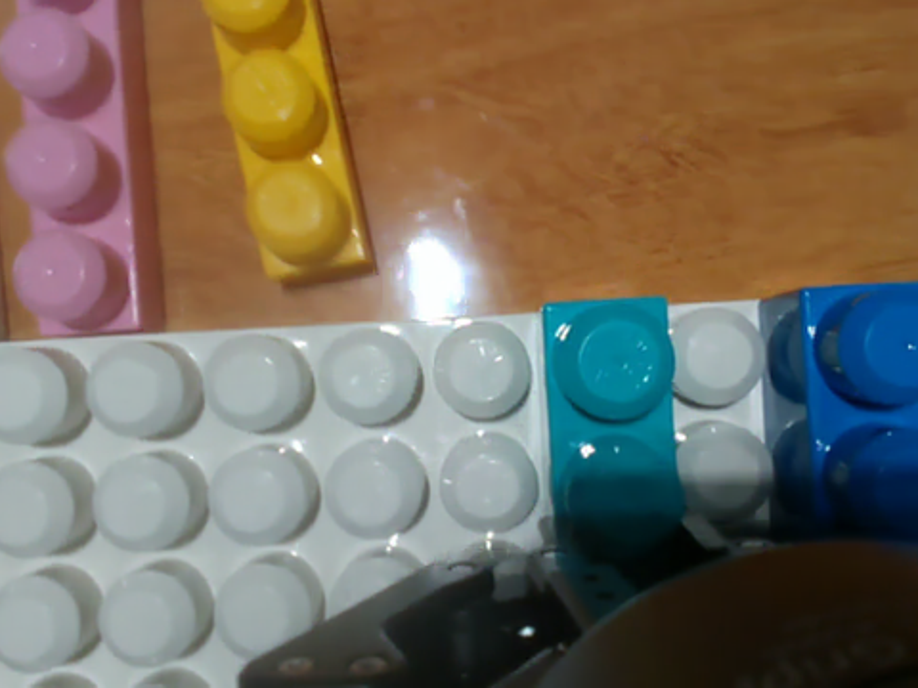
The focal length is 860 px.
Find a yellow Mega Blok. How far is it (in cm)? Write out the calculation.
Pixel: (280, 92)
Edges: (238, 146), (341, 124)
Span in pixels = sqrt((341 - 238)**2 + (146 - 124)**2) = 105 px
Physical span ~ 3.1 cm
Distance from the camera = focal length * physical span / span in pixels = 860 * 3.1 / 105 = 25.4 cm
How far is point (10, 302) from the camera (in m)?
0.28
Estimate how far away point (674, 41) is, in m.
0.28
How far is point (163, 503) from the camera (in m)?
0.21
